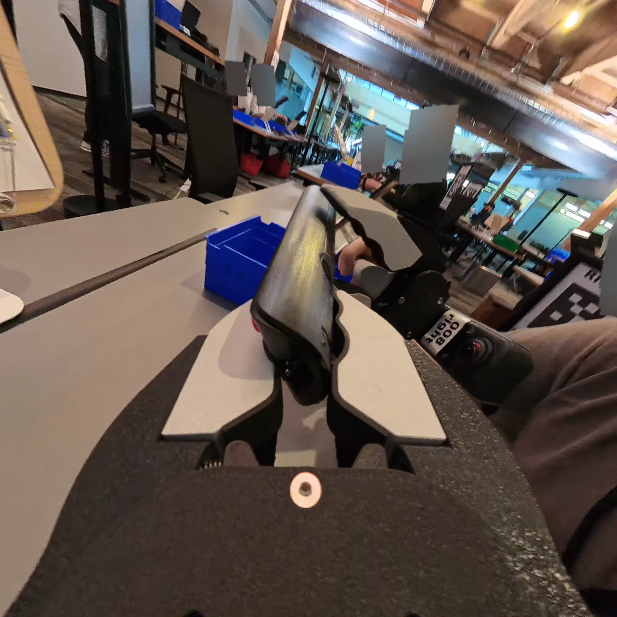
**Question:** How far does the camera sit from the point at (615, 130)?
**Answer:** roughly 413.1cm

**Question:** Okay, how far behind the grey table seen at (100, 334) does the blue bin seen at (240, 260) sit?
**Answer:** roughly 9.2cm

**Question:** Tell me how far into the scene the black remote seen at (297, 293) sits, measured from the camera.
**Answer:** roughly 8.9cm

